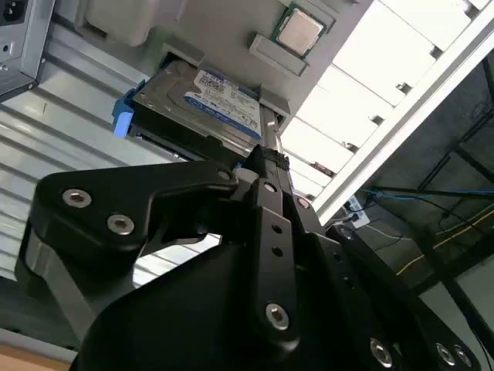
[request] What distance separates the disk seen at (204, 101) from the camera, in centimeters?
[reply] 21.3
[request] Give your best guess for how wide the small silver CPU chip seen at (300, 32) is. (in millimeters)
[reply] 38
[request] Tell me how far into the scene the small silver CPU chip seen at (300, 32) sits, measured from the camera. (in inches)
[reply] 10.6
